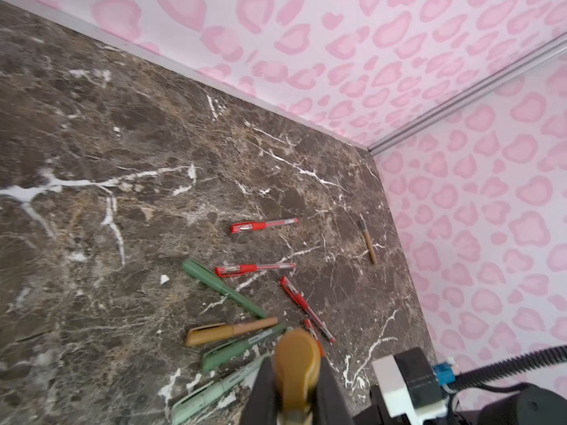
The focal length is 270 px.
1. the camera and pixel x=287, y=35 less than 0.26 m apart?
Nope
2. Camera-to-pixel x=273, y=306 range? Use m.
0.412 m
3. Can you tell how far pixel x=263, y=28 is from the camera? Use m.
0.440 m
